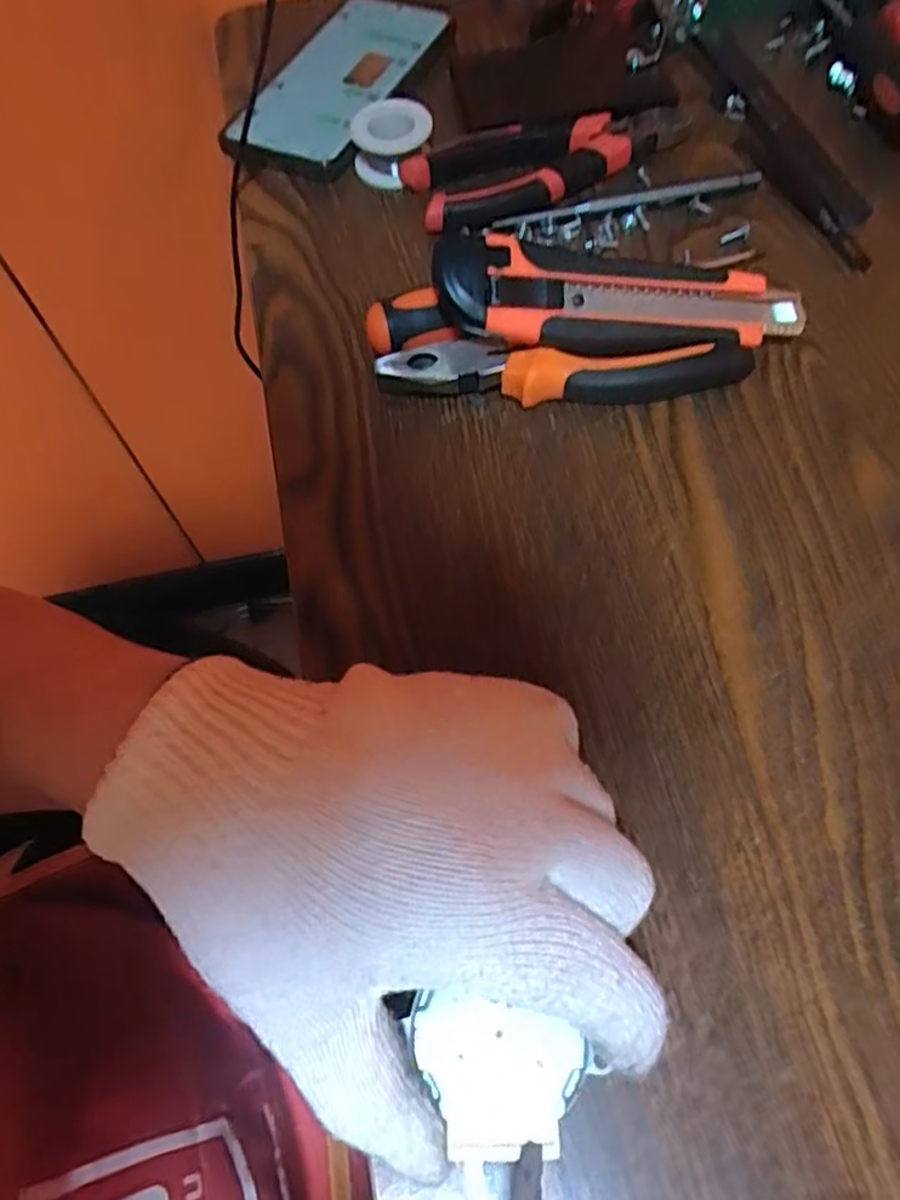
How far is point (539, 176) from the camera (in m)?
0.360
